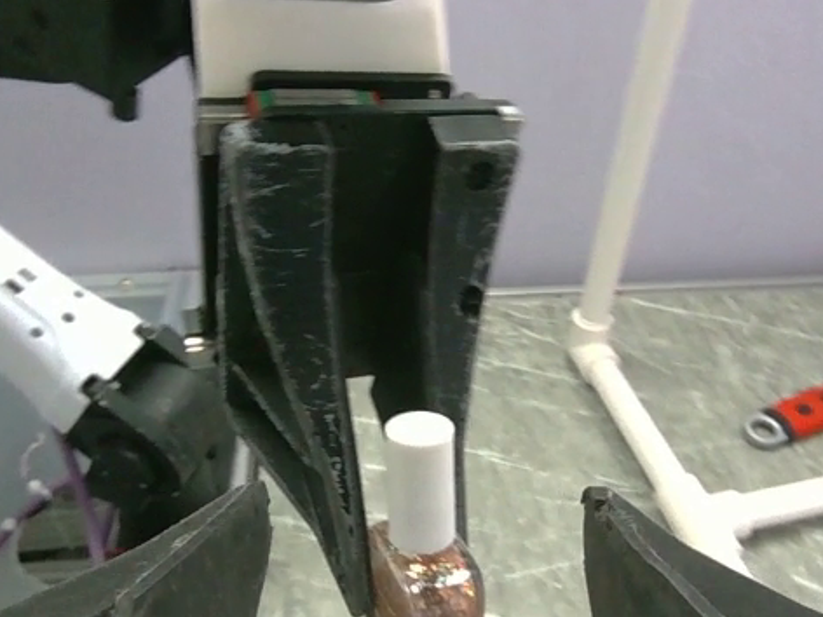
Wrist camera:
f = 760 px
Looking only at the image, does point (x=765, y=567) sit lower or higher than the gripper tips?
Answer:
lower
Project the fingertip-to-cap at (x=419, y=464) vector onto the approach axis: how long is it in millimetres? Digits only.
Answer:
15
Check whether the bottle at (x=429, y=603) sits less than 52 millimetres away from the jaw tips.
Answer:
yes
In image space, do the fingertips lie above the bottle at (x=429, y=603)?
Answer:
yes
